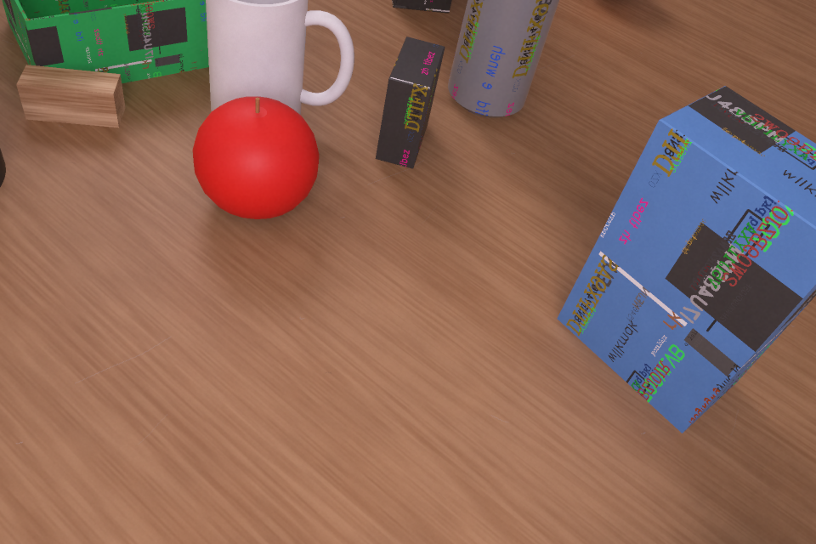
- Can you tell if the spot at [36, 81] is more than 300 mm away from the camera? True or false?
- True.
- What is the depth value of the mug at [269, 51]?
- 496 mm.
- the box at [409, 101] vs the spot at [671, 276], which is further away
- The box at [409, 101].
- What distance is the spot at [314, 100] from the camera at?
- 555 mm.
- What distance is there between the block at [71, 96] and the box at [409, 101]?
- 241 mm.
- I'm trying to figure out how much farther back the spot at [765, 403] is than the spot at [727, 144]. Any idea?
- 109 mm.
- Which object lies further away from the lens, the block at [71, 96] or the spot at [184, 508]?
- The block at [71, 96].
